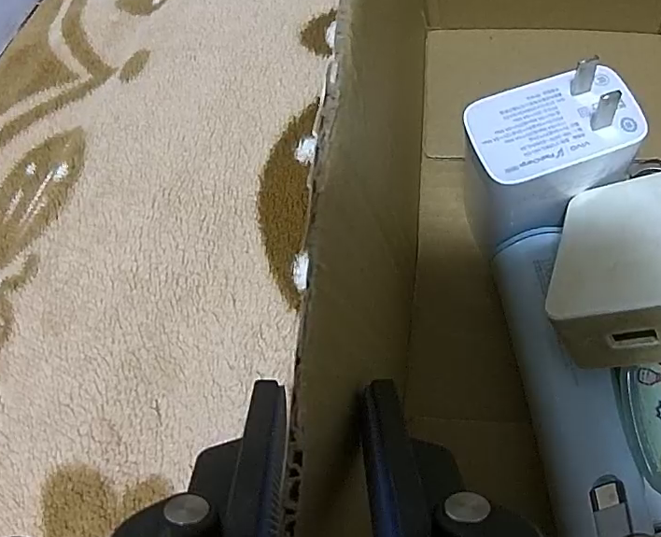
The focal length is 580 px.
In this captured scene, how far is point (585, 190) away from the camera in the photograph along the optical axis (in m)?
0.150

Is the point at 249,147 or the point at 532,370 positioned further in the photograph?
the point at 249,147

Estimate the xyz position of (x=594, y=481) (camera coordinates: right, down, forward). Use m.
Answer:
(0.070, 0.057, 0.135)

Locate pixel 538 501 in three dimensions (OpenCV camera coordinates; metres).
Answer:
(0.065, 0.073, 0.161)

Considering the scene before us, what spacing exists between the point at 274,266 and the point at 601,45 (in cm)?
16.9

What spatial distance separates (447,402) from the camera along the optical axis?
183 mm

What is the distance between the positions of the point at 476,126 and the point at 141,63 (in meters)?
0.225

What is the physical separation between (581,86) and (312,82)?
0.137 meters

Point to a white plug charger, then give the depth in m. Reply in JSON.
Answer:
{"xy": [546, 145], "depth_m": 0.145}

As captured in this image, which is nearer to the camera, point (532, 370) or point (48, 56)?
point (532, 370)

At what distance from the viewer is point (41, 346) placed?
0.244m

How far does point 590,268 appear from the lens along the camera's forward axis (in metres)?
0.134

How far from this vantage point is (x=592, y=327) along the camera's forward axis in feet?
0.418

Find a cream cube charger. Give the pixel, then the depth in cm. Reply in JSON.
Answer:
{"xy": [639, 284], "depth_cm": 12.1}

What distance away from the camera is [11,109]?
0.339 m

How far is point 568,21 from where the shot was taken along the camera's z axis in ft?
0.719

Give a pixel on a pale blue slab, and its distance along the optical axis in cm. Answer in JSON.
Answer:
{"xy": [546, 370], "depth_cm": 14.7}

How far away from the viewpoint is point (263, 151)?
245 mm

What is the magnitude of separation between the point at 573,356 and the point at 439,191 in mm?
92

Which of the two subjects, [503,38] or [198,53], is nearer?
[503,38]
